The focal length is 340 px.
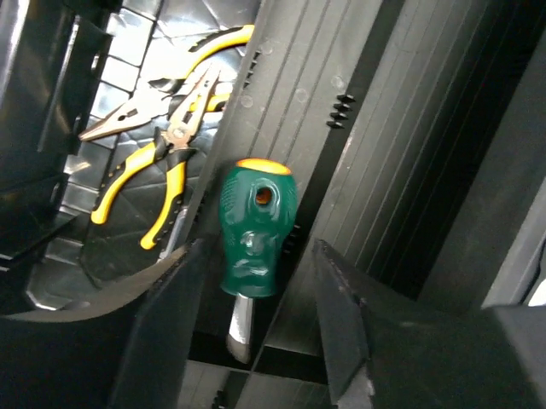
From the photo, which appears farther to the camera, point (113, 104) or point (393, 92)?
point (113, 104)

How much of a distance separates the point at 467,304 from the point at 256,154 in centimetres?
11.0

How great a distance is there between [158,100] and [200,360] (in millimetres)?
198

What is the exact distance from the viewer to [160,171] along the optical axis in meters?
0.29

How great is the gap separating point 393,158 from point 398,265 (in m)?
0.06

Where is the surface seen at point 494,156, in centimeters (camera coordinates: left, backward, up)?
(-8.1, -12.1, 2.0)

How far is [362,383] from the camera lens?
0.07m

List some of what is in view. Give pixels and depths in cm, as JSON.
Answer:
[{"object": "toolbox", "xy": [409, 128], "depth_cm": 17.7}]

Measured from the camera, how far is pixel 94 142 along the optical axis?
27.4 centimetres

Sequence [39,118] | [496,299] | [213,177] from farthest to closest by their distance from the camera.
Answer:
[39,118]
[213,177]
[496,299]

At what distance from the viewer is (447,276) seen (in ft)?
0.41

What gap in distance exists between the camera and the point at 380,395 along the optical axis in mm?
68

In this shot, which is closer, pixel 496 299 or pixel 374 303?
pixel 374 303

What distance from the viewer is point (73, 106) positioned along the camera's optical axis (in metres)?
0.24

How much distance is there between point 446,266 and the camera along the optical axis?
0.13 metres

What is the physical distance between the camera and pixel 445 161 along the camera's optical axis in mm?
183

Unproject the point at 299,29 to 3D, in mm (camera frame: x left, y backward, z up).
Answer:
(-12, -158, 86)

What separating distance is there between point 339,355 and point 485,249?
0.204 feet
